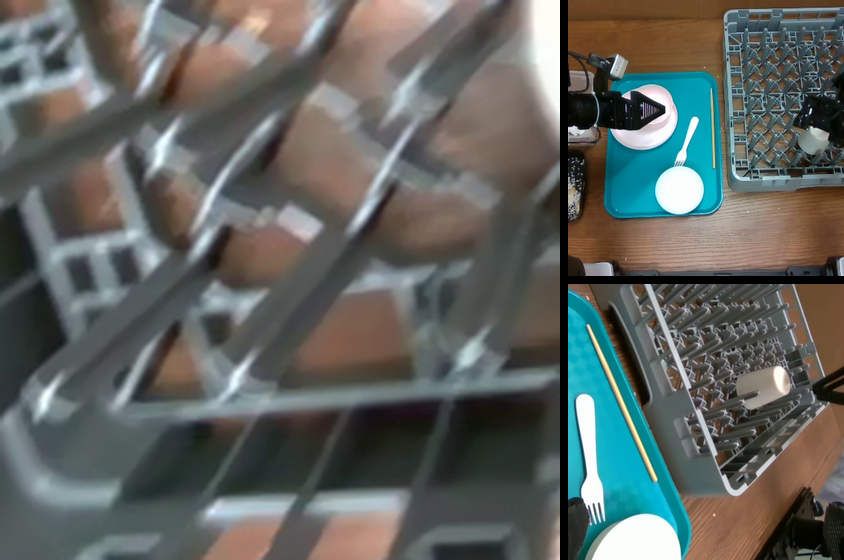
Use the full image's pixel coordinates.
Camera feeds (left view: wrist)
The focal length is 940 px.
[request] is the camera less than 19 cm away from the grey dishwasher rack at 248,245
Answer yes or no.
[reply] No
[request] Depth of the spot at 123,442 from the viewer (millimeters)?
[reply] 305
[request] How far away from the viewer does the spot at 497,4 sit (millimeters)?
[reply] 226
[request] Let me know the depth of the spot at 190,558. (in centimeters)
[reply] 24.4
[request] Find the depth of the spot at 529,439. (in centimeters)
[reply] 24.4
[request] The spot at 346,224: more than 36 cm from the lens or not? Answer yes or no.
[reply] No
